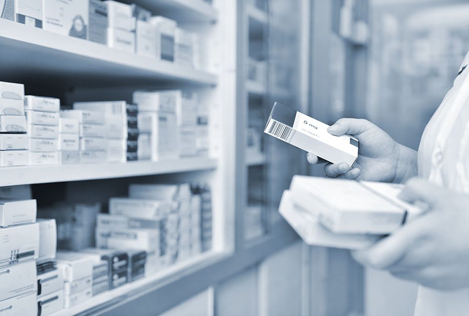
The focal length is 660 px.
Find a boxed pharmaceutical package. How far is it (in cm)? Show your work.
Position in the image: (352, 204)
Opposite edges: (290, 192), (417, 214)
Apparent size = sqrt((417 - 290)^2 + (214 - 192)^2) = 129 px
Actual size ≈ 13.4 cm
Distance from the camera = focal length * actual size / apparent size = 660 * 13.4 / 129 = 68.6 cm
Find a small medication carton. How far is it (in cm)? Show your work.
Position in the image: (310, 135)
Opposite edges: (268, 116), (356, 157)
Apparent size = sqrt((356 - 268)^2 + (157 - 116)^2) = 97 px
Actual size ≈ 12.9 cm
Distance from the camera = focal length * actual size / apparent size = 660 * 12.9 / 97 = 87.8 cm
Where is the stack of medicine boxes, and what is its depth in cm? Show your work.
Position in the image: (42, 129)
Opposite edges: (41, 96), (45, 164)
Apparent size = sqrt((45 - 41)^2 + (164 - 96)^2) = 68 px
Actual size ≈ 9.5 cm
Distance from the camera = focal length * actual size / apparent size = 660 * 9.5 / 68 = 92.2 cm
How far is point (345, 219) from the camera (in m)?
0.67
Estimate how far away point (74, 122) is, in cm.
98.5
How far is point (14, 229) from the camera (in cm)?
88.0
